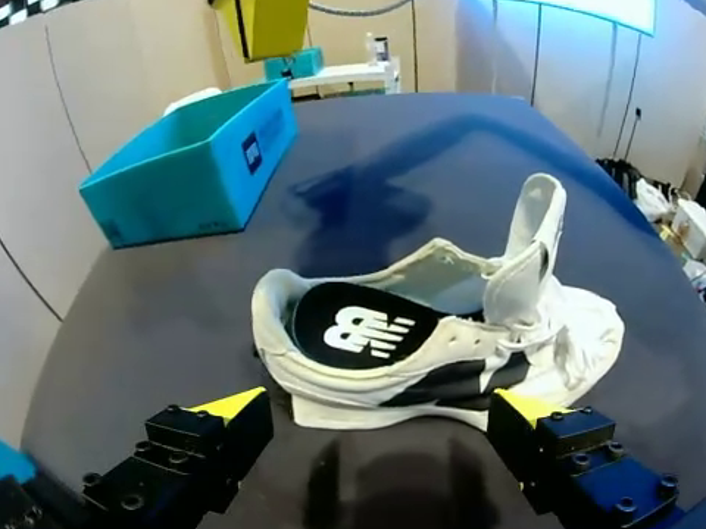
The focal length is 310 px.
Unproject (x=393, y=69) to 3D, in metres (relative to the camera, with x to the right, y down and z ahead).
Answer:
(0.218, -1.193, 1.620)

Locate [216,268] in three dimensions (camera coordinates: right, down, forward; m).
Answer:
(-0.174, 0.003, 0.371)

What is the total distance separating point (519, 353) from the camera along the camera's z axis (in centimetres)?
16.3

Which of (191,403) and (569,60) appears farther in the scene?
(569,60)

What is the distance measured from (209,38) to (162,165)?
2.60 m

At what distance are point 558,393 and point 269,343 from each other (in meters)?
0.19

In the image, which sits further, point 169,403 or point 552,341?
point 169,403

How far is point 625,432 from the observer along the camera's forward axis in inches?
6.17

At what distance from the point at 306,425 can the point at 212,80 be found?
2.88 meters

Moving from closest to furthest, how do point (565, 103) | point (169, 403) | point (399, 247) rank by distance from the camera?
point (169, 403)
point (399, 247)
point (565, 103)

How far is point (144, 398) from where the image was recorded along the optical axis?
24.6 centimetres

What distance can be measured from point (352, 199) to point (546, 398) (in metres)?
0.35

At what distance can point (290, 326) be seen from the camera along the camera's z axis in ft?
0.60

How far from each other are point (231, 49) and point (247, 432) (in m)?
2.91

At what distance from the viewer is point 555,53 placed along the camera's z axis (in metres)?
1.36

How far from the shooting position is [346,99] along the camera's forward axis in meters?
0.85

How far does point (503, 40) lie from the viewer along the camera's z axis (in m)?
1.45

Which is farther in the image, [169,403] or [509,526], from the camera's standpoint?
[169,403]

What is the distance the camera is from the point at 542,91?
5.228 feet

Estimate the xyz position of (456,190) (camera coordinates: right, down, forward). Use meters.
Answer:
(0.149, -0.109, 0.425)

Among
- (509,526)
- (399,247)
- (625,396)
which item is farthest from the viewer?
(399,247)

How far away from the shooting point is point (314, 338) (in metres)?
0.18

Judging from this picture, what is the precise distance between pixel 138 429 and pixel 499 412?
1.038 feet
